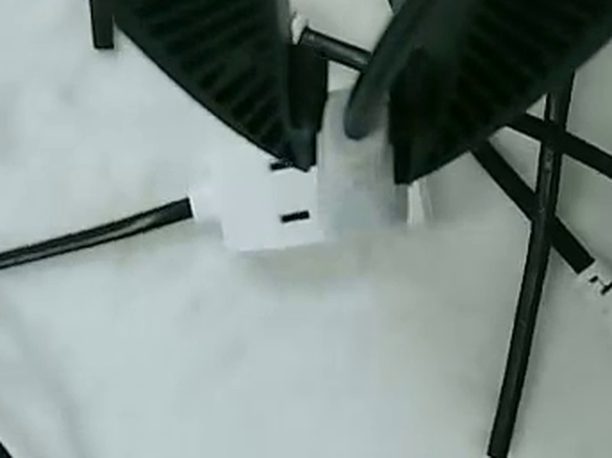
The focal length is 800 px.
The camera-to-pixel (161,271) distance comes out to 205 millimeters.
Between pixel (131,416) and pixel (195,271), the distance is 43 millimeters.
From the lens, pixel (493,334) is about 197 millimeters away.
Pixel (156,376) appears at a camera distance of 209 millimeters.
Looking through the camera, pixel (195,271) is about 204 millimeters away.
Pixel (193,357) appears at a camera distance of 207 millimeters.
